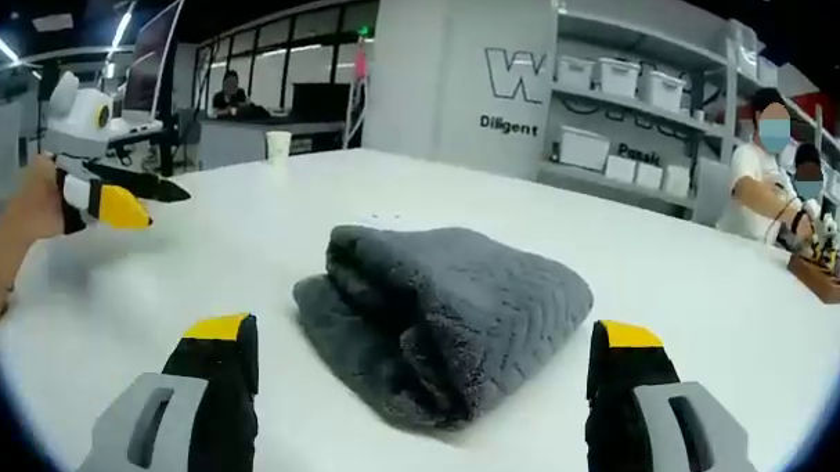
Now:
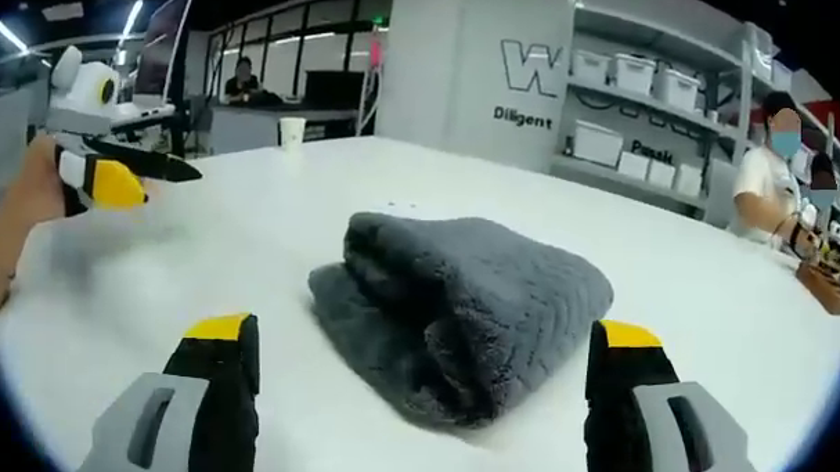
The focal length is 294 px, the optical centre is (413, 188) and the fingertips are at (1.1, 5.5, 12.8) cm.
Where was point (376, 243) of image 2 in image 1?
[355, 255]
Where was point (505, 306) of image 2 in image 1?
[476, 312]
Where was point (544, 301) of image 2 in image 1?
[516, 306]
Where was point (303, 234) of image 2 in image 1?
[288, 246]
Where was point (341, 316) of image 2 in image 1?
[324, 324]
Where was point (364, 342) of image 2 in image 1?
[346, 349]
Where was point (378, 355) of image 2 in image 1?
[359, 360]
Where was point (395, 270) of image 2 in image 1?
[373, 280]
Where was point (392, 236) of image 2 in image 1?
[369, 248]
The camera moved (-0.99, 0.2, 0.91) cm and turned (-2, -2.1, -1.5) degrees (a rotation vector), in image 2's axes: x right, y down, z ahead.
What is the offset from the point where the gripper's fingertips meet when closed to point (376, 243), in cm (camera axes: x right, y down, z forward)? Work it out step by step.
Same point in image 1: (355, 255)
Lens distortion: too large to triangulate
Estimated depth ≈ 20.0 cm
Right of the camera = (x - centre x) * depth / focal length = (376 - 413) * 20.0 / 294 = -2.5 cm
Down from the camera = (y - centre y) * depth / focal length = (243 - 188) * 20.0 / 294 = 3.7 cm
From the fingertips = (right, down, depth) - fingertips = (-2.5, 3.7, 20.0) - (1.1, 5.5, 12.8) = (-3.6, -1.8, 7.2) cm
Between the fingers? no
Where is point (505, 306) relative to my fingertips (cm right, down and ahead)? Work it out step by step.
Same point in image 1: (476, 312)
Lens distortion: too large to triangulate
Estimated depth ≈ 13.7 cm
Right of the camera ≈ 4.7 cm
Down from the camera ≈ 6.1 cm
From the fingertips = (right, down, depth) - fingertips = (4.7, 6.1, 13.7) - (1.1, 5.5, 12.8) = (3.6, 0.6, 0.9) cm
Between the fingers? maybe
